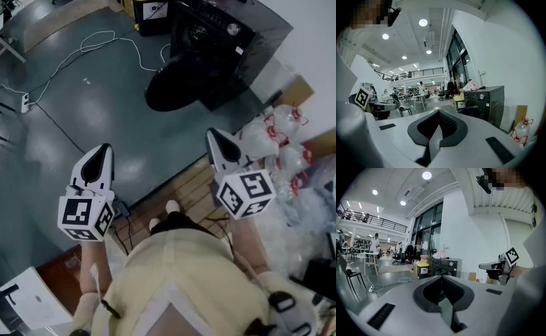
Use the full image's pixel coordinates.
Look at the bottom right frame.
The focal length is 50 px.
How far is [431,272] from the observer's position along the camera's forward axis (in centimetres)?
110.5

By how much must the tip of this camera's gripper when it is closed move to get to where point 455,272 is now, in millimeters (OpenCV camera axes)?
(235, 319, 704)

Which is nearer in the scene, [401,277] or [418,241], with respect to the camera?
[401,277]

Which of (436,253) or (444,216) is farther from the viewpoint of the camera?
(444,216)

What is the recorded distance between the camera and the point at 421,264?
1.55 metres

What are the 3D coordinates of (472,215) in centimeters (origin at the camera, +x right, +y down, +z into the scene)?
(107.9, -127.9, 133.2)

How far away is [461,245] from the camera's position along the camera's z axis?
1547 mm

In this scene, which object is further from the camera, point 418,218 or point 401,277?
point 418,218

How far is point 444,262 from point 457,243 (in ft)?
3.20

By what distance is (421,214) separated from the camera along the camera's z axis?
3939 millimetres

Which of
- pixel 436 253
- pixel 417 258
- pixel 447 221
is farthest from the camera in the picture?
pixel 417 258

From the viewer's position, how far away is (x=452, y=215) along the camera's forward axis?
1.81 m

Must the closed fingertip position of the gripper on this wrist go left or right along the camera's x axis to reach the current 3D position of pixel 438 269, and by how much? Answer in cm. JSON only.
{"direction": "left", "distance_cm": 7.7}

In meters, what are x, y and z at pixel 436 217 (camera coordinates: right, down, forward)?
(-0.322, -2.265, 2.922)

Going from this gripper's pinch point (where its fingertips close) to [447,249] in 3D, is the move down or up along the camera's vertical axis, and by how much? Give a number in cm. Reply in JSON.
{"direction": "up", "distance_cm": 11.9}

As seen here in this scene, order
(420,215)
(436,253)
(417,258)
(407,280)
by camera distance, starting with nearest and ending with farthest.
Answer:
(436,253) → (407,280) → (417,258) → (420,215)

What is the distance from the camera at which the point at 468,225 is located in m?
1.43

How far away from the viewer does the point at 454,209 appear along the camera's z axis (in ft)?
5.80

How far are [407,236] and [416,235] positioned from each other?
146.3 centimetres

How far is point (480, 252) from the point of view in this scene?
1200 millimetres

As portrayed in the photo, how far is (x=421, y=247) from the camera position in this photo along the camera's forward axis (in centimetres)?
325.8

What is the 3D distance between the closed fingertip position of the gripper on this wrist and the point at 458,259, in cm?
89.2

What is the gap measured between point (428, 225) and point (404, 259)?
3.24 m

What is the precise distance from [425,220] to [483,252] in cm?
418.1

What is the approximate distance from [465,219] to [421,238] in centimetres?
324.5

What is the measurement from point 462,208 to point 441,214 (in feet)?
5.22

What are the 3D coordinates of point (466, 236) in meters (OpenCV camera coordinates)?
(0.822, -0.489, 1.450)
